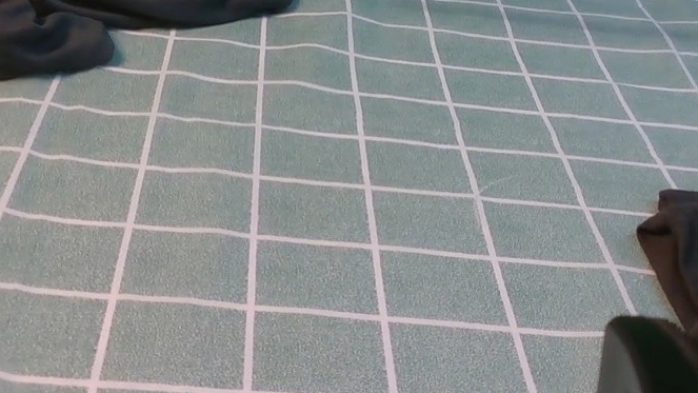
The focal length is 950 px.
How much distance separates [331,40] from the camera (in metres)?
0.507

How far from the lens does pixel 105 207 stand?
0.367 meters

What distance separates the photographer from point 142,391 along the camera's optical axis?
0.297m

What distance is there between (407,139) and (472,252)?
3.10 inches

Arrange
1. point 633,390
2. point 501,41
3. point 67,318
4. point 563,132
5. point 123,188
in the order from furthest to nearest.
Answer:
point 501,41 → point 563,132 → point 123,188 → point 67,318 → point 633,390

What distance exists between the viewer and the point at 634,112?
496mm

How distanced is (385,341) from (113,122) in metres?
0.163

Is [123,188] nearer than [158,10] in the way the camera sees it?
Yes

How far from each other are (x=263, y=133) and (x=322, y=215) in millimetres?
61

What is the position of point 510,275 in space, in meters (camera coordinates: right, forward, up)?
(0.062, 0.373, -0.030)

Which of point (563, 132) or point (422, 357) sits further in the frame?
point (563, 132)

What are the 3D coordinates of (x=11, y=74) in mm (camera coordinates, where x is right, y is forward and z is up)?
(-153, 426, 55)

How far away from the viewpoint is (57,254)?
34.1cm

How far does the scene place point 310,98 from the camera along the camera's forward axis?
17.96 inches

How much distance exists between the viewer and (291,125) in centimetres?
43.4

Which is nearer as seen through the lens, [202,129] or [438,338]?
[438,338]

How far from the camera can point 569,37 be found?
555mm

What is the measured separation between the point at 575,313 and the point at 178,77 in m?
0.214

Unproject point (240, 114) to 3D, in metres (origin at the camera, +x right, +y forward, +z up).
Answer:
(-0.050, 0.435, 0.038)

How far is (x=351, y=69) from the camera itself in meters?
0.486

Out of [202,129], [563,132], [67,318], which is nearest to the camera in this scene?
[67,318]

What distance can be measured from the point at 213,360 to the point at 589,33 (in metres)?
0.345

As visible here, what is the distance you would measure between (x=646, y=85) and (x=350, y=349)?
0.908 feet
